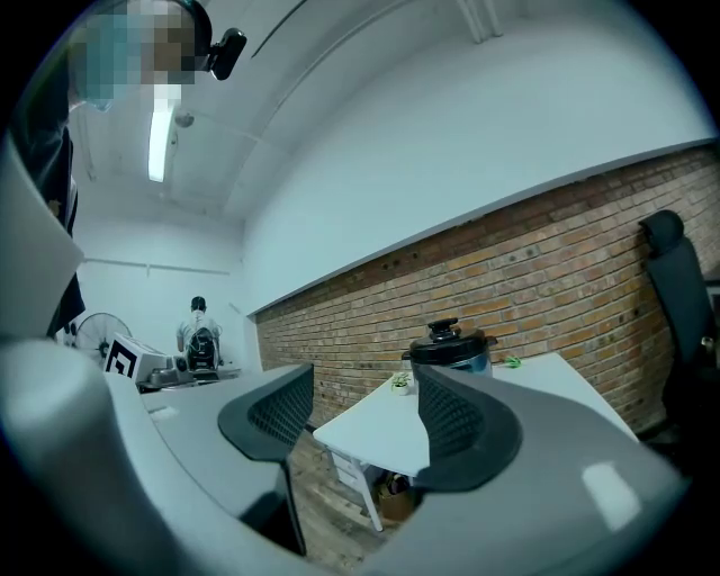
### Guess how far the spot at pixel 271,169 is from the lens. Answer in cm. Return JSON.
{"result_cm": 189.3}

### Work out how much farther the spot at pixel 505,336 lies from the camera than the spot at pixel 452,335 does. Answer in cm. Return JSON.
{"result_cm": 13.6}

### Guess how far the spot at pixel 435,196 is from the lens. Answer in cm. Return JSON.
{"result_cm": 70.2}

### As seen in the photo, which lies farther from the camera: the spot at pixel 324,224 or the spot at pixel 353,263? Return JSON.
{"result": "spot at pixel 324,224"}

